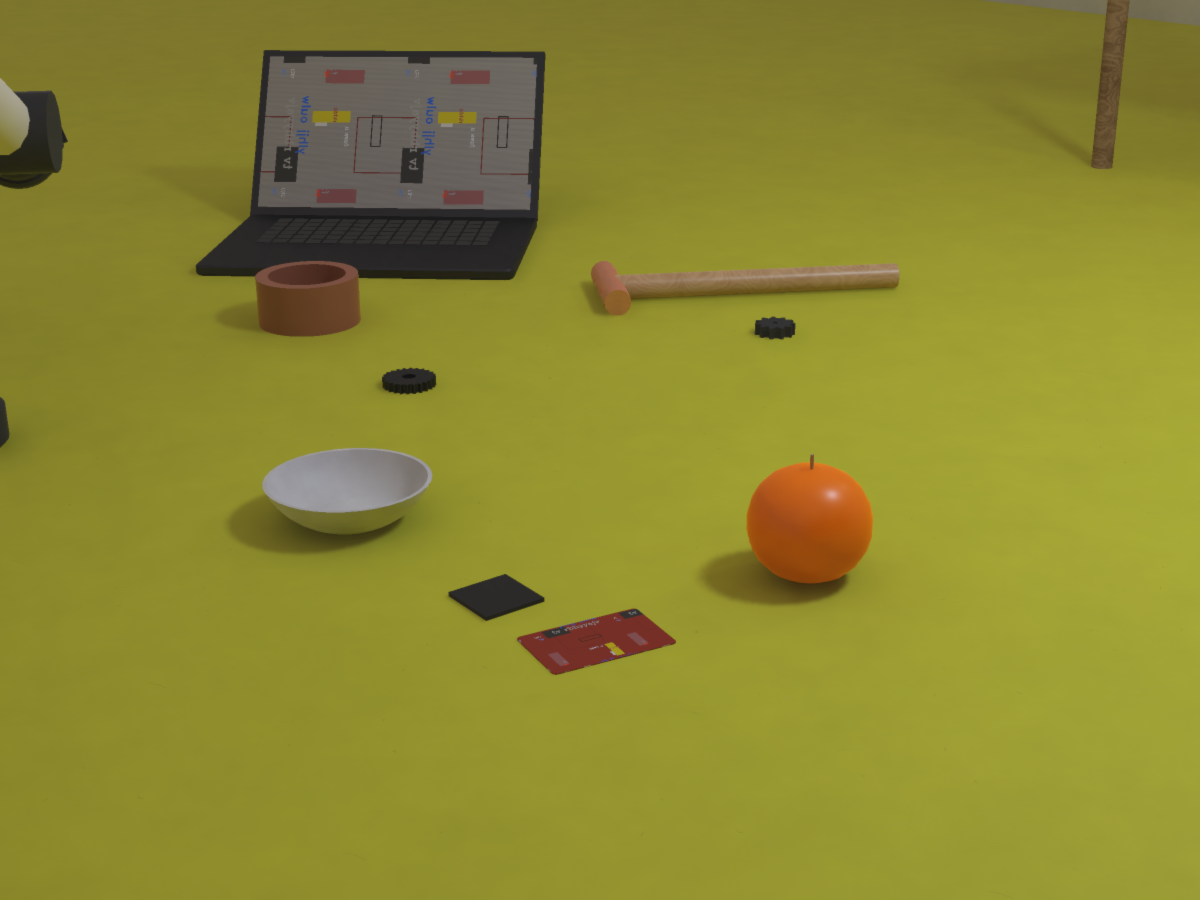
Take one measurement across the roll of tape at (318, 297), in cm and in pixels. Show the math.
Physical span: about 9.8 cm
Endpoints: (257, 303), (358, 294)
Apparent span = sqrt((358 - 257)^2 + (303 - 294)^2) = 101 px
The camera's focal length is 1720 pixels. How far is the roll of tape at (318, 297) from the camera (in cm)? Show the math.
Depth = focal length * physical span / apparent span = 1720 * 9.8 / 101 = 166.9 cm
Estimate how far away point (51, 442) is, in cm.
139.6
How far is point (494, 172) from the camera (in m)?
2.056
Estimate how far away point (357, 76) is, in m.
2.095
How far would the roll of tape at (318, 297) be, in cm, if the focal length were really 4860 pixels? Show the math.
Depth = focal length * physical span / apparent span = 4860 * 9.8 / 101 = 471.6 cm
